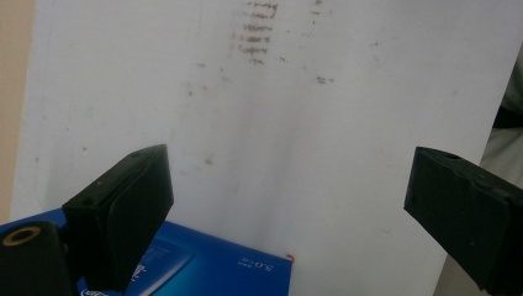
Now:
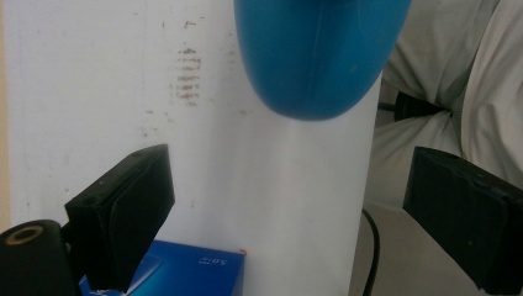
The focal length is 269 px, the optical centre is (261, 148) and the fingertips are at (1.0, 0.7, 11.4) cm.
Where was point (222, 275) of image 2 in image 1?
[266, 284]
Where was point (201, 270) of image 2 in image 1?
[241, 274]
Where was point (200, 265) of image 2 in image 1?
[240, 267]
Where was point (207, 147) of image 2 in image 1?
[267, 118]
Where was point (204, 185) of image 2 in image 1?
[254, 167]
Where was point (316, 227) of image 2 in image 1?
[392, 240]
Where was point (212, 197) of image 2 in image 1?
[263, 184]
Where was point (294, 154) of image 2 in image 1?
[378, 141]
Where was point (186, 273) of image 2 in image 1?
[224, 276]
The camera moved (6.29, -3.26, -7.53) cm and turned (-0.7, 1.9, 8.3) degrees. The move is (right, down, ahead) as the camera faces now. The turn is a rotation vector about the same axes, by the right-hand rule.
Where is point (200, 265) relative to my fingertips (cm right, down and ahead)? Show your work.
Match in image 1: (240, 267)
Lens distortion: small
With the camera's turn undone = (240, 267) rotated by (0.7, -1.9, -8.3) degrees = (248, 266)
Shift in x = 248 - 200 = 48 px
Pixels from centre = 248 - 261 = -13 px
Depth = (focal length * move right - pixels from centre * move ahead) / shift = (269 * 6.29 - (-13) * (-7.53)) / 48 = (1692.01 - 97.89) / 48 = 1594.12 / 48 = 33.2 cm
Right of the camera ≈ -7.6 cm
Down from the camera ≈ 14.6 cm
From the fingertips = (right, down, depth) - fingertips = (-7.6, 14.6, 33.2) - (1.0, 0.7, 11.4) = (-8.6, 13.9, 21.8) cm
Would closing now pinch that exact spot? no
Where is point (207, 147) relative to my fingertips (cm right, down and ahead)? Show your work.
Match in image 1: (267, 118)
Lens distortion: small
With the camera's turn undone = (267, 118) rotated by (0.7, -1.9, -8.3) degrees = (253, 115)
Shift in x = 253 - 207 = 46 px
Pixels from centre = 253 - 261 = -8 px
Depth = (focal length * move right - pixels from centre * move ahead) / shift = (269 * 6.29 - (-8) * (-7.53)) / 46 = (1692.01 - 60.24) / 46 = 1631.77 / 46 = 35.5 cm
Right of the camera = (x - centre x) * depth / focal length = (207 - 261) * 35.5 / 269 = -7.1 cm
Down from the camera = (y - centre y) * depth / focal length = (147 - 148) * 35.5 / 269 = -0.1 cm
From the fingertips = (right, down, depth) - fingertips = (-7.1, -0.1, 35.5) - (1.0, 0.7, 11.4) = (-8.1, -0.8, 24.1) cm
Would closing now pinch that exact spot? no
